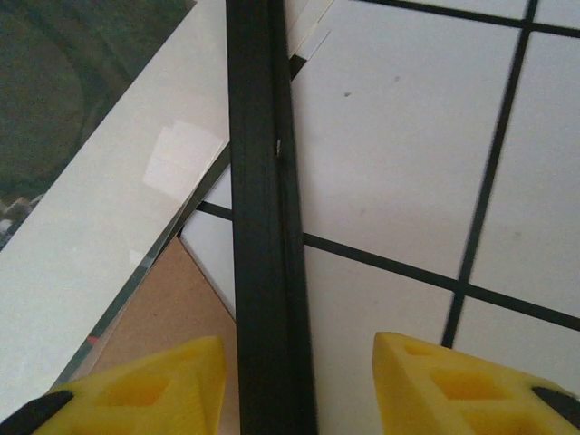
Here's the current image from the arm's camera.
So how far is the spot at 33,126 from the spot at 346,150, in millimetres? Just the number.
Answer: 130
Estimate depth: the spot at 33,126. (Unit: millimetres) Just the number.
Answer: 148
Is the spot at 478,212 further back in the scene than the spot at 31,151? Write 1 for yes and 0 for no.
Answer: 0
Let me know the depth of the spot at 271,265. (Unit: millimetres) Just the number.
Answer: 115
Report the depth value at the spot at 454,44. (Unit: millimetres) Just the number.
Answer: 132
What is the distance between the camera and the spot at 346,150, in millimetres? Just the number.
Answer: 129
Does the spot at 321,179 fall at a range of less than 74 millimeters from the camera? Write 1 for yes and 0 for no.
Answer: 0
